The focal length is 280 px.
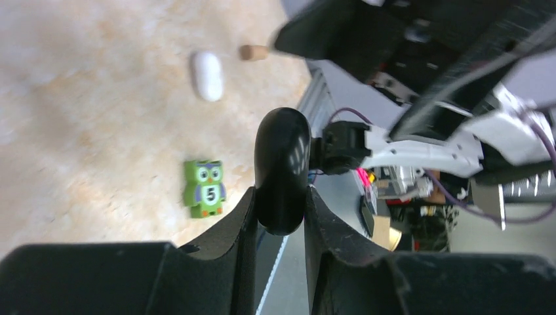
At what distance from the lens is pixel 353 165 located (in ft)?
1.56

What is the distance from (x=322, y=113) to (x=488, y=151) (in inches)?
15.03

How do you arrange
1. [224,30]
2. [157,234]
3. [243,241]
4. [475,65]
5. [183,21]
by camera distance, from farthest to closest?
1. [224,30]
2. [183,21]
3. [157,234]
4. [475,65]
5. [243,241]

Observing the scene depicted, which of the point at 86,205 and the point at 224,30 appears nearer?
the point at 86,205

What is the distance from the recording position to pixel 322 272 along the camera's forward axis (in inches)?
3.04

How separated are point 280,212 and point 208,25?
0.37 metres

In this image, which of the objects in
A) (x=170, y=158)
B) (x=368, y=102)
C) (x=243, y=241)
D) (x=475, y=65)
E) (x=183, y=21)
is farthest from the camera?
(x=368, y=102)

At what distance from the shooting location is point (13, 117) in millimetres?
212

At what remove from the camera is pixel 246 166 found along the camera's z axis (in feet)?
1.48

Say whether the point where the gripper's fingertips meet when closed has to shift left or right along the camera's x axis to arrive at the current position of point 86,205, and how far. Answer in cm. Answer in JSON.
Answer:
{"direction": "left", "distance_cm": 17.4}

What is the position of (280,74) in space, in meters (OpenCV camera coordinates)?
(-0.005, -0.170, 0.579)

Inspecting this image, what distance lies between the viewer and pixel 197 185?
1.103 feet

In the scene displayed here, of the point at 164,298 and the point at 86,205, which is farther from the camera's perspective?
the point at 86,205

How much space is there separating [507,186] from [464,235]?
18.570 ft

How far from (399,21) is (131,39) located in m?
0.27

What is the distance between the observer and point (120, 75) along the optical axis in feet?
0.95

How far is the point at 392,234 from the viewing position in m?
2.94

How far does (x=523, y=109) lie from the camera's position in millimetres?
364

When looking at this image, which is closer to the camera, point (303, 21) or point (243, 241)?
point (243, 241)

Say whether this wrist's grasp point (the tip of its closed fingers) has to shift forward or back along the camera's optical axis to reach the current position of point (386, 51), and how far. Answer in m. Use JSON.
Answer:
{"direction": "forward", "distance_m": 0.054}

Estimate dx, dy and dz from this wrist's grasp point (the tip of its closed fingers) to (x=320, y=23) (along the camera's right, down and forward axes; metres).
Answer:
(0.025, -0.106, 0.035)

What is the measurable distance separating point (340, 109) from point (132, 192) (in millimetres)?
640

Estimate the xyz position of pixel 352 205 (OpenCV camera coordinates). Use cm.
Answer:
(21.4, 14.5, 86.8)

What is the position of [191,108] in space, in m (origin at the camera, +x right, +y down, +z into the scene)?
(-0.118, -0.063, 0.365)

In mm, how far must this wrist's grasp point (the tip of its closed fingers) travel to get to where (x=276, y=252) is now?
365

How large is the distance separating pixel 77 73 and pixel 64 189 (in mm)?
104

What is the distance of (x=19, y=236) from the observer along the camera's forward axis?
208 millimetres
